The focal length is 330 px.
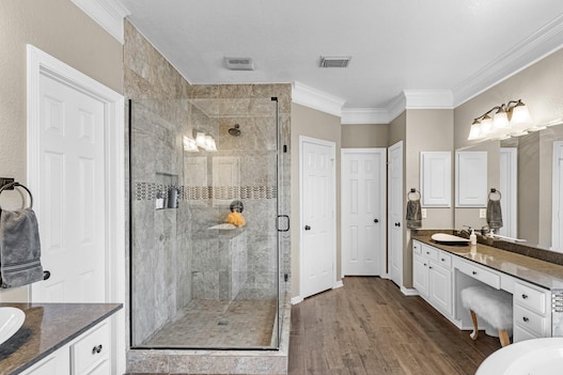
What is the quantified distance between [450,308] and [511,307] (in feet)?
2.70

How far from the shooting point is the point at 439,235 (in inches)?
154

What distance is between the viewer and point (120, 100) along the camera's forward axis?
245cm

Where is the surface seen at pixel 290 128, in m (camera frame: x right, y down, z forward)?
(0.10, -0.70, 4.03)

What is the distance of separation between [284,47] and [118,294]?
249 cm

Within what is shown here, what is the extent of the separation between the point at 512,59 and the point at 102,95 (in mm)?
3526

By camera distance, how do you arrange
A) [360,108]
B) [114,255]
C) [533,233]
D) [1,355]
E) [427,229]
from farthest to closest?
[360,108], [427,229], [533,233], [114,255], [1,355]

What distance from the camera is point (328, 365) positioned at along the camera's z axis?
2.54 metres

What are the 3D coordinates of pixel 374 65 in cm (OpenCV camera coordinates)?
(96, -126, 350)

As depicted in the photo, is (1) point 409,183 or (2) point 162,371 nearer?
(2) point 162,371

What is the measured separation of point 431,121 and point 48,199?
13.8ft

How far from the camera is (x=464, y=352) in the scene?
108 inches

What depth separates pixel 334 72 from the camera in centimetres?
367

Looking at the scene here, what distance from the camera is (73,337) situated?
1156 millimetres

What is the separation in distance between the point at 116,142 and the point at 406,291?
3.87 m

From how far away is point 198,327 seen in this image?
300 centimetres

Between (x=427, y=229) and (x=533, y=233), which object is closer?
(x=533, y=233)

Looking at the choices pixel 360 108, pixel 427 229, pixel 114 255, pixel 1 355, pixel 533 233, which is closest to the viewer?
pixel 1 355

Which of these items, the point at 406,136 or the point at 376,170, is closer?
the point at 406,136

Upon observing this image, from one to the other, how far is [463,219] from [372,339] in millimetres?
1927

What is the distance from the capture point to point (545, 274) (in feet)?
7.46

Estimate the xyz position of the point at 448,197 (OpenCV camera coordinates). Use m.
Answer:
(2.13, 0.13, 4.24)

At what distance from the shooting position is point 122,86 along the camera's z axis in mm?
2500
